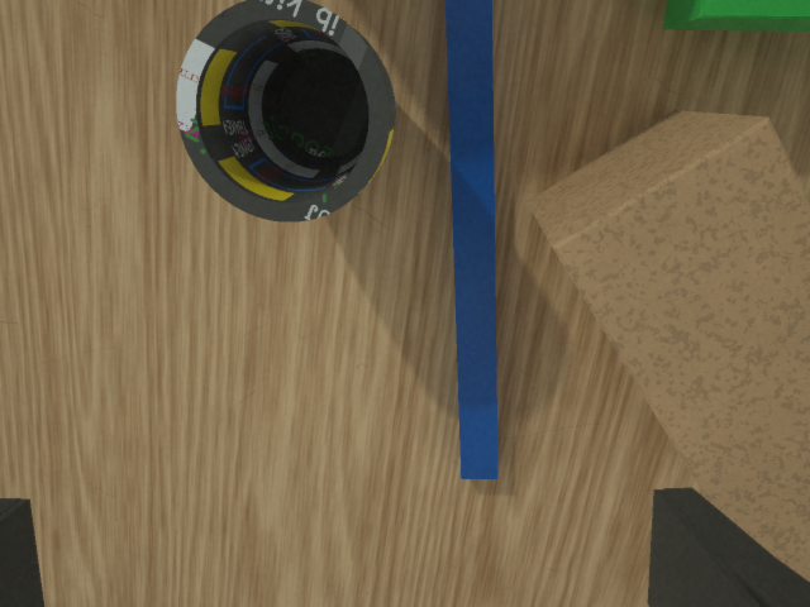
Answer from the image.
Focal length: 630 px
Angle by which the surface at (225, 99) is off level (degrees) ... 86
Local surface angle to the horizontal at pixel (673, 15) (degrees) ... 90
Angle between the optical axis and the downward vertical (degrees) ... 19
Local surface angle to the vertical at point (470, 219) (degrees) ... 90
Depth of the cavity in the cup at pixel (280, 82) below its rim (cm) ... 4.4
